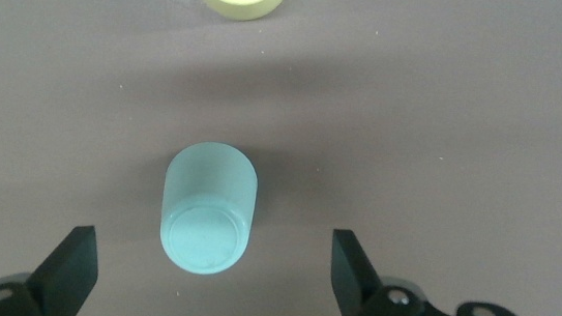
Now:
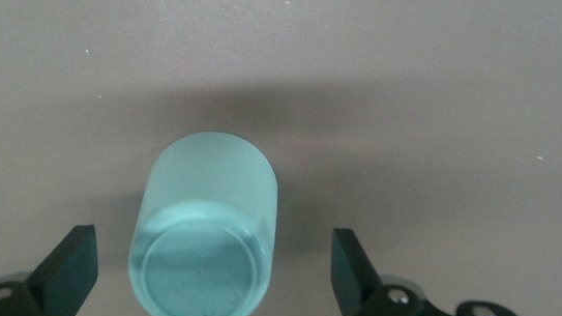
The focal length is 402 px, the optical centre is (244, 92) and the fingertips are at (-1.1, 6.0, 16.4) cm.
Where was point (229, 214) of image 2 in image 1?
[222, 202]
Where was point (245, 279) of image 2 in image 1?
[233, 241]
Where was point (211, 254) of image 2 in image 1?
[211, 227]
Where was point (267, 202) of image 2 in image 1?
[249, 193]
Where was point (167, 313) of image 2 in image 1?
[185, 262]
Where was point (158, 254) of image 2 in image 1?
[178, 228]
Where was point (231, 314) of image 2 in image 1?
[224, 262]
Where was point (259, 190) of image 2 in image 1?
[243, 184]
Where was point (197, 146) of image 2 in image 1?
[200, 154]
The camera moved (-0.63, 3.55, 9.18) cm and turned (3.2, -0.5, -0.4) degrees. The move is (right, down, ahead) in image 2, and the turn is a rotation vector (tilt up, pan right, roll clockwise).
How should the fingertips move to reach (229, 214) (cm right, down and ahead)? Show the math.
Same point in image 1: (222, 202)
Lens distortion: small, but the parallax is too slight for a reliable depth
Estimated depth ≈ 15.3 cm
Right of the camera = (x − centre x) × depth / focal length = (229 − 244) × 15.3 / 402 = -0.6 cm
Down from the camera = (y − centre y) × depth / focal length = (214 − 92) × 15.3 / 402 = 4.6 cm
From the fingertips = (right, down, depth) − fingertips = (-0.6, 4.6, 15.3) − (-1.1, 6.0, 16.4) = (0.5, -1.4, -1.1) cm
Between the fingers? maybe
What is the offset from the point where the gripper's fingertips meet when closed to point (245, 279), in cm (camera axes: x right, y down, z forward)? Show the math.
Same point in image 1: (233, 241)
Lens distortion: small
With the camera's turn undone = (233, 241) rotated by (-3.2, 0.5, 0.4) degrees = (235, 267)
Shift in y = 267 − 279 = -12 px
Pixels from centre = 267 − 92 = 175 px
Depth = (focal length × move down − pixels from centre × move ahead) / shift = (402 × 3.55 − 175 × 9.18) / (-12) = (1427.1 − 1606.5) / (-12) = -179.4 / (-12) = 15.0 cm
Right of the camera = (x − centre x) × depth / focal length = (245 − 244) × 15.0 / 402 = 0.0 cm
Down from the camera = (y − centre y) × depth / focal length = (279 − 92) × 15.0 / 402 = 7.0 cm
From the fingertips = (right, down, depth) − fingertips = (0.0, 7.0, 15.0) − (-1.1, 6.0, 16.4) = (1.1, 1.0, -1.4) cm
Between the fingers? yes
